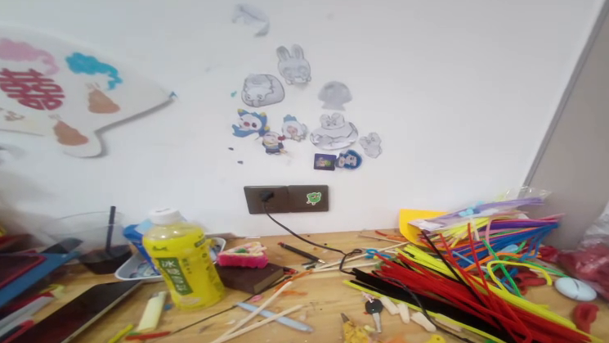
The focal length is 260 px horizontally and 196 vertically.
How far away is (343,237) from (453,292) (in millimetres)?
304

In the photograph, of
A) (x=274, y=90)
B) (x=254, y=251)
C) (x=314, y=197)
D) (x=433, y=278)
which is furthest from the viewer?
(x=314, y=197)

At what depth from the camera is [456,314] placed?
0.29m

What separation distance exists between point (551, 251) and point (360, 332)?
494 millimetres

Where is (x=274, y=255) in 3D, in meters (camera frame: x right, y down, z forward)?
(-0.061, 0.227, 0.533)

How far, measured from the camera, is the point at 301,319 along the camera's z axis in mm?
349

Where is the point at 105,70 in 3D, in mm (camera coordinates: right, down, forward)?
(-272, -183, 518)

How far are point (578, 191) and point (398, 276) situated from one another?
48.6 cm

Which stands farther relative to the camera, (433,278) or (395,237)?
(395,237)

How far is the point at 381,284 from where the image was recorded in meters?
0.39

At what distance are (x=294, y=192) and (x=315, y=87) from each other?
265 mm

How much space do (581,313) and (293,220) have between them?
22.64 inches

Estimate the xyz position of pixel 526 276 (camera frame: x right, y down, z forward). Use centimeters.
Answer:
(39.4, 24.5, 35.2)

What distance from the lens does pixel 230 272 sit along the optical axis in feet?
1.49

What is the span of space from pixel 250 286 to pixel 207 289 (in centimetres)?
5.7

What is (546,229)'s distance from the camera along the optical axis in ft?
1.46

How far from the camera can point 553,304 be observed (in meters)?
0.30

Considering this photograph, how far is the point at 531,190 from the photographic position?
1.724 feet

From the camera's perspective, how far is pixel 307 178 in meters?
0.58

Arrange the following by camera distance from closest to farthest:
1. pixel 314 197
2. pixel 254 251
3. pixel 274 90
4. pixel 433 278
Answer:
1. pixel 433 278
2. pixel 254 251
3. pixel 274 90
4. pixel 314 197

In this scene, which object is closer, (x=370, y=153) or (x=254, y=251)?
(x=254, y=251)

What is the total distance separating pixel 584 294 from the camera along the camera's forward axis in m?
0.29
